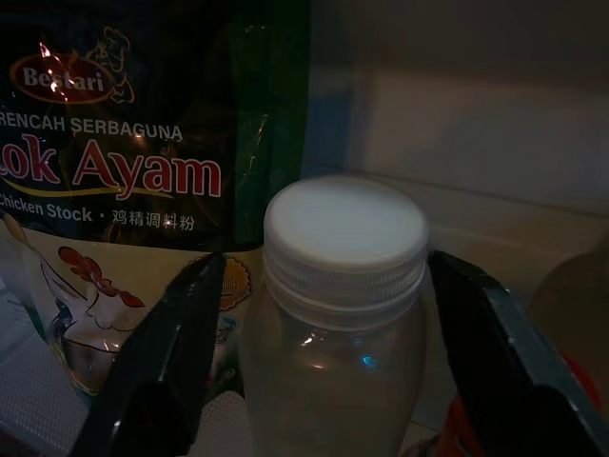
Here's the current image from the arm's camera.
I want the one farther from the camera, the surface at (442, 275) or the surface at (558, 375). Answer: The surface at (442, 275)
What's the depth of the surface at (540, 369) in this frame? (in cm) Answer: 6.3 cm
How far away does the surface at (513, 356) sit from the point where this was shot? (in cm) Answer: 6.7 cm
